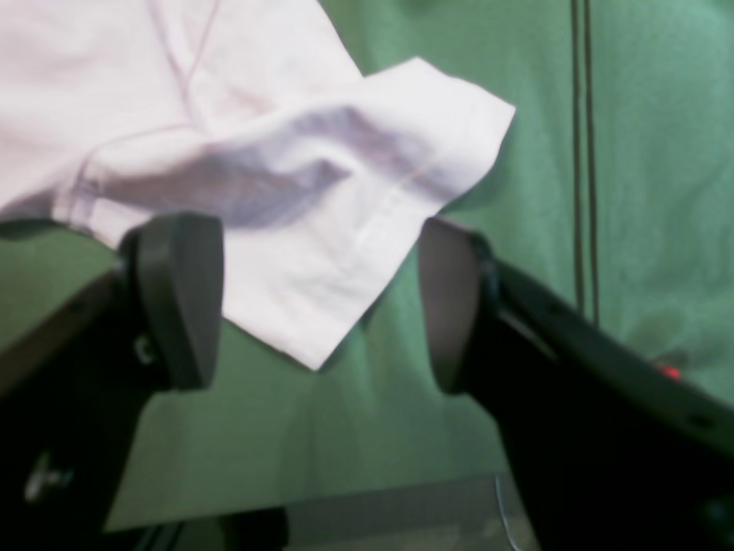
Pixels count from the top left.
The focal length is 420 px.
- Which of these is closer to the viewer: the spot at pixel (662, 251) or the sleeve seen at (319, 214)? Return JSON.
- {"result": "sleeve seen at (319, 214)"}
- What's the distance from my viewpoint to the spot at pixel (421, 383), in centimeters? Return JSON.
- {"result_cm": 22.2}
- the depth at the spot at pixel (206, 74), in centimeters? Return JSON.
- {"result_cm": 20.0}
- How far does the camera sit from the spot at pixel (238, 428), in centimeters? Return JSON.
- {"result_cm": 20.7}
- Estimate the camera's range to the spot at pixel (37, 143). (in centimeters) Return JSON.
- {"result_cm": 18.4}
